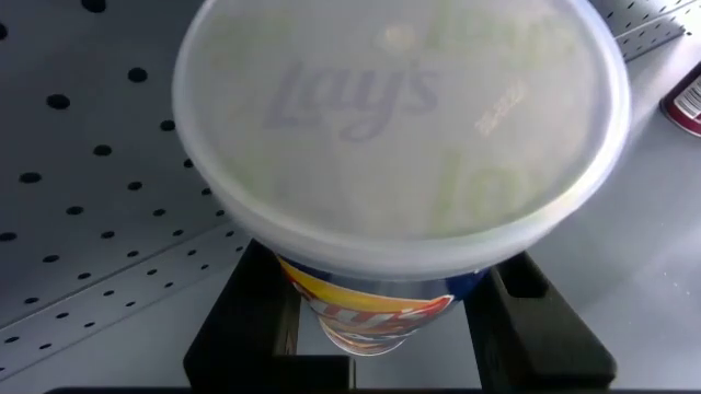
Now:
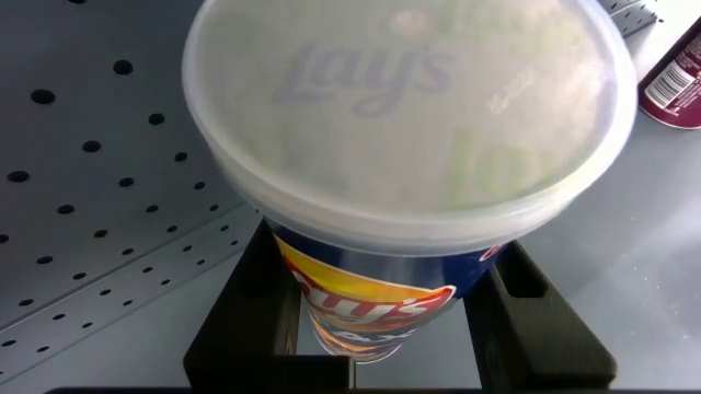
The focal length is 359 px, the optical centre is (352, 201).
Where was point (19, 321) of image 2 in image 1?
[23, 318]
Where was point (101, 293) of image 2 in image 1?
[104, 294]
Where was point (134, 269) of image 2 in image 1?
[138, 271]
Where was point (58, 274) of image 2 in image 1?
[63, 273]
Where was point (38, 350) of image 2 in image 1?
[41, 347]
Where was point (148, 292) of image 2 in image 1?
[151, 294]
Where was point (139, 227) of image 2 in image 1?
[146, 229]
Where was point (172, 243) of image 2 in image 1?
[177, 247]
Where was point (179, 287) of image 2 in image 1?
[182, 290]
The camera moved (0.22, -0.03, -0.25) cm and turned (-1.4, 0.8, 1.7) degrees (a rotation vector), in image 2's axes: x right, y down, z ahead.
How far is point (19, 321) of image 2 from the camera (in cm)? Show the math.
Same point in image 1: (23, 318)
Lens distortion: small
With the camera's turn undone = (23, 318) rotated by (1.4, -0.8, -1.7) degrees = (20, 320)
Disparity in x = 20 - 19 = 1 px, too small to triangulate
Depth by eye: about 19.1 cm
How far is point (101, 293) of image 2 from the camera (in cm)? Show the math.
Same point in image 1: (104, 294)
Lens distortion: small
With the camera's turn undone = (104, 294) rotated by (1.4, -0.8, -1.7) degrees = (101, 293)
Disparity in x = 101 - 101 = 0 px, too small to triangulate
Depth by eye: about 20.8 cm
